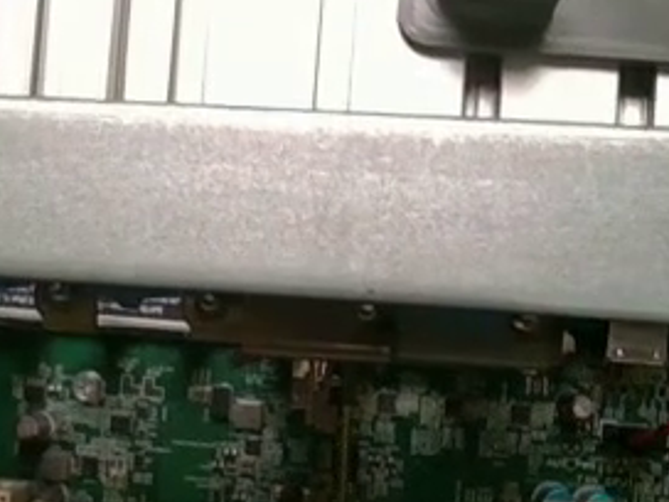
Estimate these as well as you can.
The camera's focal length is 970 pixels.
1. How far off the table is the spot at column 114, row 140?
0.159 m
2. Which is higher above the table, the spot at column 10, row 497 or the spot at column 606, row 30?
the spot at column 10, row 497
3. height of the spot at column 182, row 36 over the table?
0.000 m
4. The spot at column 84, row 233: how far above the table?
0.158 m
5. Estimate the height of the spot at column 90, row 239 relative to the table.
0.158 m
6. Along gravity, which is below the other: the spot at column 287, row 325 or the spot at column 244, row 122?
the spot at column 287, row 325
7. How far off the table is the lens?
0.244 m
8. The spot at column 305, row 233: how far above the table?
0.158 m
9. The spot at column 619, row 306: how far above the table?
0.158 m
